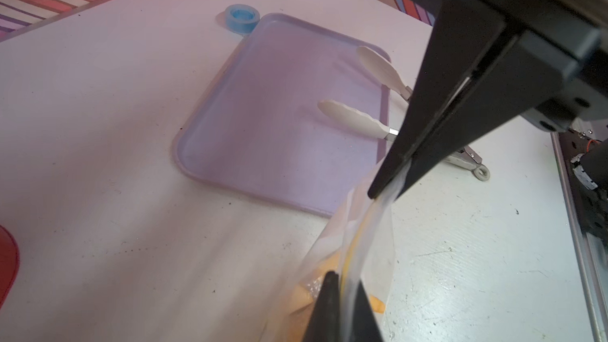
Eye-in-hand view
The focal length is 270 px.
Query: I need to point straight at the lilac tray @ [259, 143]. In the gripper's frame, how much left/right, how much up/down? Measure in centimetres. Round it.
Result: left: 9, down: 6
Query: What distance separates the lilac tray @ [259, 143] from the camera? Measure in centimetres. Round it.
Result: 31
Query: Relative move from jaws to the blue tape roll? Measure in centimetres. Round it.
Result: left: 15, up: 5, forward: 40
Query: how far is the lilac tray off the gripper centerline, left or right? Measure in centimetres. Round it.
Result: left: 9
